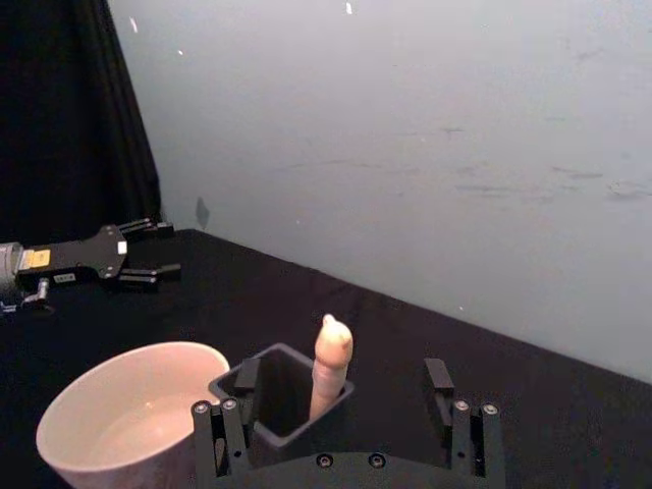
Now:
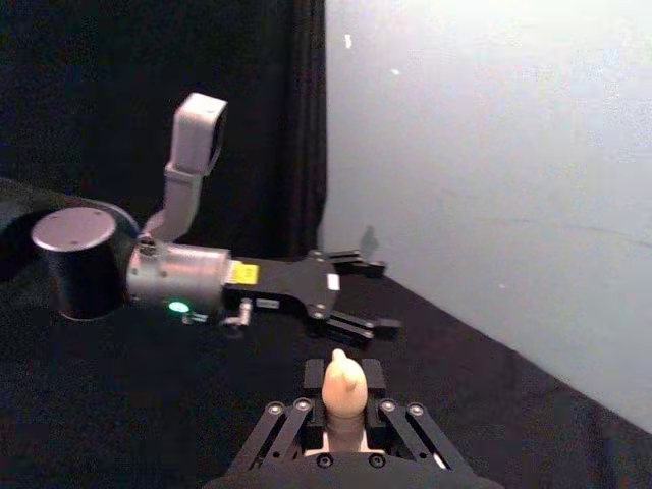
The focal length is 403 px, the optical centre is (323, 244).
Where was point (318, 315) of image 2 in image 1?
[107, 275]
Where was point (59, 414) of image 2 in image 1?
out of view
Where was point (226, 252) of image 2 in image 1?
[14, 244]
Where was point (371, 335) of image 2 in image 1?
[154, 280]
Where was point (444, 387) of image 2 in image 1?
[255, 311]
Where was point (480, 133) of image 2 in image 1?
[253, 98]
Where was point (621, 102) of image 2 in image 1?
[328, 62]
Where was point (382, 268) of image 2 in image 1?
[171, 228]
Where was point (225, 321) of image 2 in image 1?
[24, 301]
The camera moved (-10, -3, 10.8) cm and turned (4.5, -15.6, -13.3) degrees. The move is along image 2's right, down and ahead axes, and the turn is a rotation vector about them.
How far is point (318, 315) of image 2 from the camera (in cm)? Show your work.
Match in image 1: (107, 275)
Lens distortion: small
With the camera's turn undone = (107, 275) rotated by (-4.5, 15.6, 13.3) degrees = (227, 268)
Shift in x = 227 − 318 = -91 px
Pixels from centre = 227 − 323 = -96 px
Depth = (focal length × move right − pixels from centre × move ahead) ÷ shift = (403 × (-10) − (-96) × 10.8) ÷ (-91) = (-4030 − (-1036.8)) ÷ (-91) = -2993.2 ÷ (-91) = 32.9 cm
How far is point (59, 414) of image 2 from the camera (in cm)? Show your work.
Match in image 1: out of view, so can't triangulate
Depth by eye ≈ 36.9 cm
